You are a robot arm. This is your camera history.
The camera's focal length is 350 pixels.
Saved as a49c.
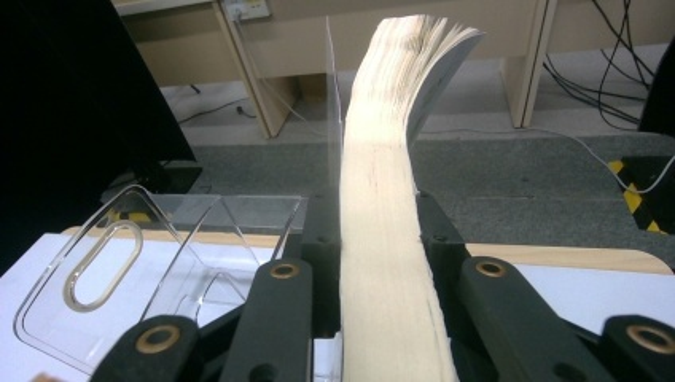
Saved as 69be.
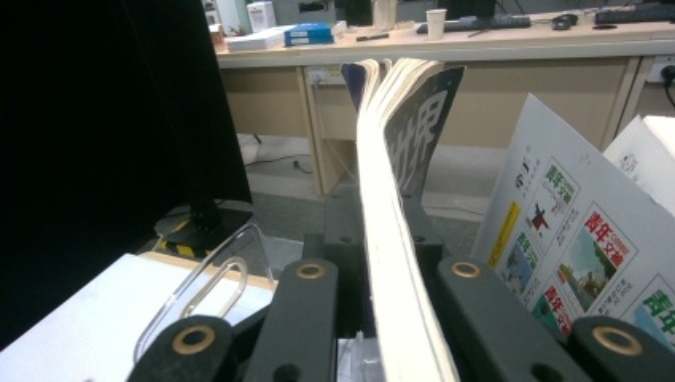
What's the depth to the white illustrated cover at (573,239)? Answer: ~0.13 meters
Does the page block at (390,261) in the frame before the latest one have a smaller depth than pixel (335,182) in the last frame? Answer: Yes
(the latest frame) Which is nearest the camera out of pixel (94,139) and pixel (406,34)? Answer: Pixel (94,139)
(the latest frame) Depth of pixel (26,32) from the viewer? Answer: ~0.99 meters
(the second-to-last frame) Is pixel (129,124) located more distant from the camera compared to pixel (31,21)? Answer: Yes
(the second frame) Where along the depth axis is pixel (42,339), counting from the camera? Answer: ~0.41 meters
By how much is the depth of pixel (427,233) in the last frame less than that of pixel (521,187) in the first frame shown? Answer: 1.18 meters
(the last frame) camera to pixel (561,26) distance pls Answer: ~1.20 meters
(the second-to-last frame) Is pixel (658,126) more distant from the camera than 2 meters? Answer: No
